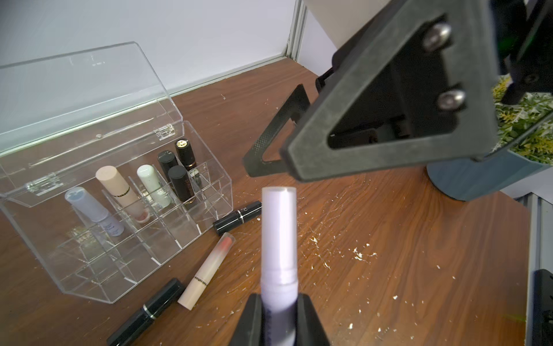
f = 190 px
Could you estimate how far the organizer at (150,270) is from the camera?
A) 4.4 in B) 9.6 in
B)
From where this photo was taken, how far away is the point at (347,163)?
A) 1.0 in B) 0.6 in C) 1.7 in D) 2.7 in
D)
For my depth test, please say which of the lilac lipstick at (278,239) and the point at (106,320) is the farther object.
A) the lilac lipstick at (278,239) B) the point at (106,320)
B)
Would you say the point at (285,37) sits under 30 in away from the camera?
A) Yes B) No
A)
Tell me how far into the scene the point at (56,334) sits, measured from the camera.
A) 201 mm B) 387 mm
A)
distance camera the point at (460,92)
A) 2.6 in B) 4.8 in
A)
